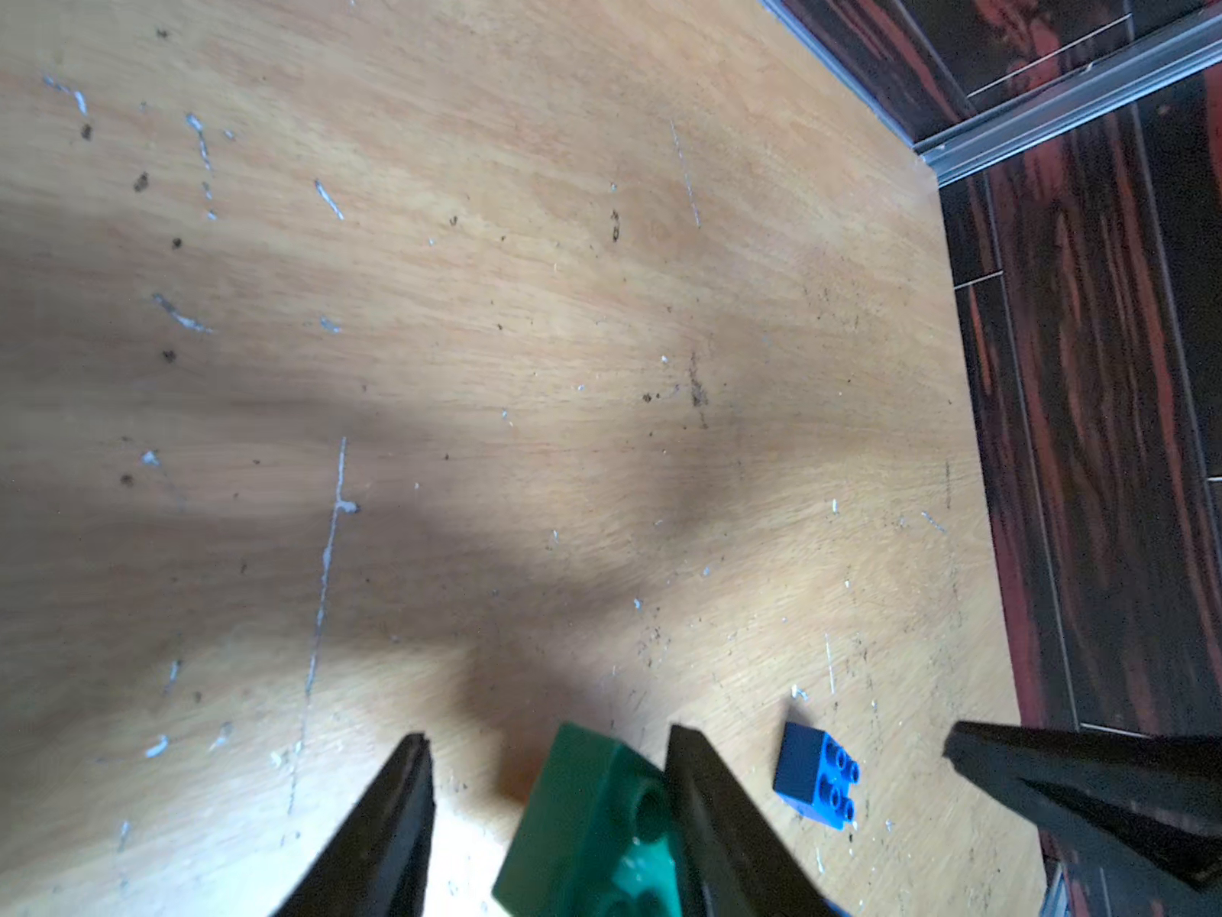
Could you tell me whether the loose dark-blue brick would fit into a gap 20 millimetres wide? Answer: No.
